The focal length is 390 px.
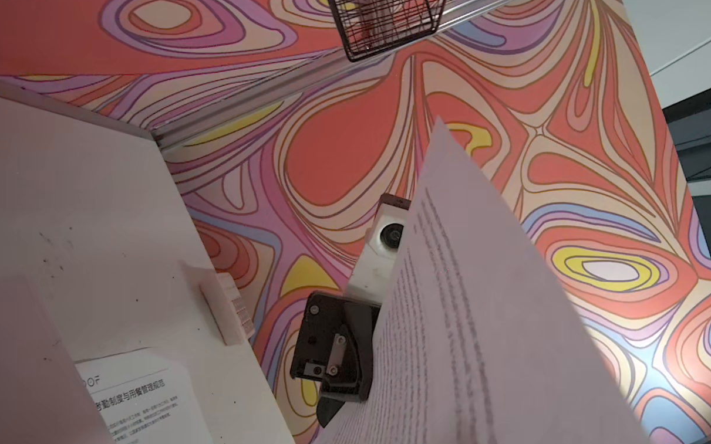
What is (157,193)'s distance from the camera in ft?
2.347

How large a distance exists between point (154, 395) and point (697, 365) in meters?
0.992

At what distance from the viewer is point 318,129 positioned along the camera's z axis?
820 millimetres

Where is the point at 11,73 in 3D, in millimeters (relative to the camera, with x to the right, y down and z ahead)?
(-382, -155, 557)

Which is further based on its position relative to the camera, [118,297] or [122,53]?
[122,53]

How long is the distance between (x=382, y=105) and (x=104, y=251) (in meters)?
0.504

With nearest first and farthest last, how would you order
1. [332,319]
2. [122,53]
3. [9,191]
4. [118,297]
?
[332,319]
[9,191]
[118,297]
[122,53]

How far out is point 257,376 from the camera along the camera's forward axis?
746mm

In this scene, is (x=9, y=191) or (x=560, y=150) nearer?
(x=9, y=191)

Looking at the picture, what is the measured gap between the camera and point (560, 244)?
29.33 inches

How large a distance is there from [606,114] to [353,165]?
1.718ft

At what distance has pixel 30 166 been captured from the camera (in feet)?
1.683

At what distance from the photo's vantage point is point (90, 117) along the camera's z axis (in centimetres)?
66.5

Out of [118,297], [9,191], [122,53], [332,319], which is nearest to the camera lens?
[332,319]

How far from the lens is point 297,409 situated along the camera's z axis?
826 mm

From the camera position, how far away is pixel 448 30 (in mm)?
787

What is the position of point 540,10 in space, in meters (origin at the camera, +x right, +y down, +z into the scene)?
(0.374, -0.397, 0.762)

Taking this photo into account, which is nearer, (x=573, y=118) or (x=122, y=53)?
(x=122, y=53)

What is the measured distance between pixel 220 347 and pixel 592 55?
0.861 meters

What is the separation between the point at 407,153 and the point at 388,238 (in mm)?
530

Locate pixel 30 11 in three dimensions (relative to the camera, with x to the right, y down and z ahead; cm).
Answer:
(-31.6, -19.4, 48.9)

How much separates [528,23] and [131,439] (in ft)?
2.888

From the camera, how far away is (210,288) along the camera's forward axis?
0.693 metres
